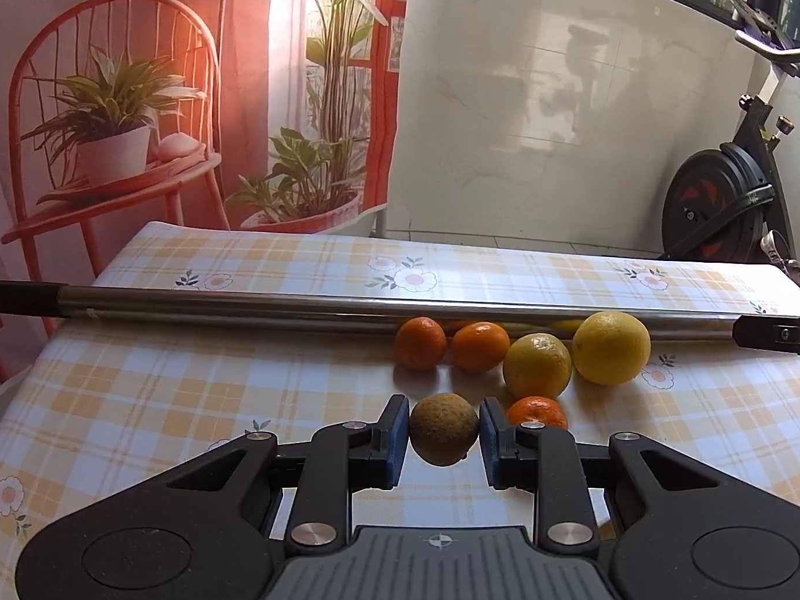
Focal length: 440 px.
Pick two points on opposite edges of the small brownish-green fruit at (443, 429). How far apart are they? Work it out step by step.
Physical size ~ 2.4 cm
Opposite edges: (443, 393), (443, 466)
Size in pixels = 466 - 393 = 73 px
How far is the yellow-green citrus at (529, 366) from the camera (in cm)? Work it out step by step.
Physical size ~ 4.8 cm
Opposite edges: (502, 366), (573, 367)
Size in pixels = sqrt((573 - 502)**2 + (367 - 366)**2) = 71 px
Depth = focal length * physical size / size in pixels = 440 * 4.8 / 71 = 29.7 cm
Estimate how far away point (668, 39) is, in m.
1.128
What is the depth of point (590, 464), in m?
0.091
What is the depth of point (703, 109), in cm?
126.7
